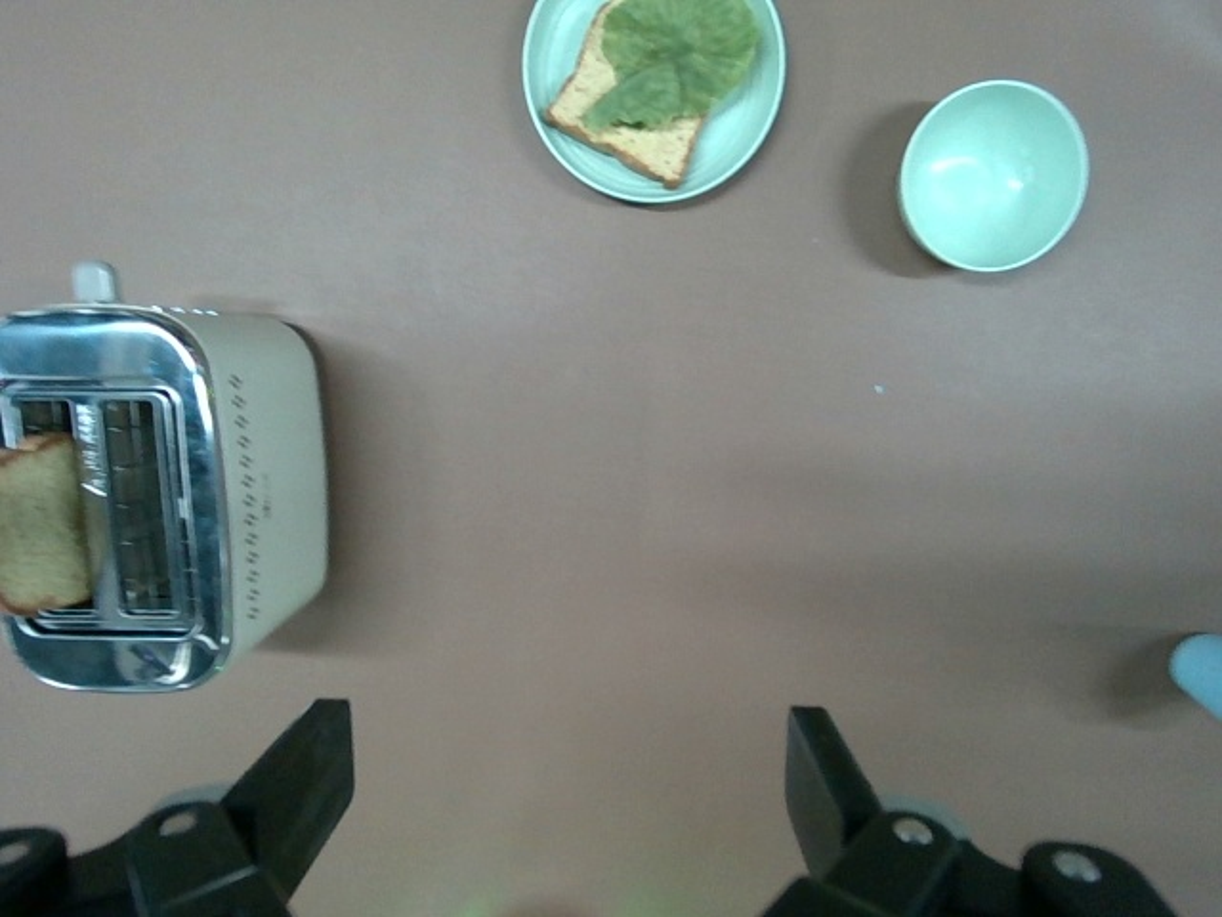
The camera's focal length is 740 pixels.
To be in the horizontal centre of the wrist-camera image, the green bowl seen at 995,170 would need to be nudged to the left.
The side of the image the leaf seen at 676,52 must move toward to reach the green bowl seen at 995,170 is the right.
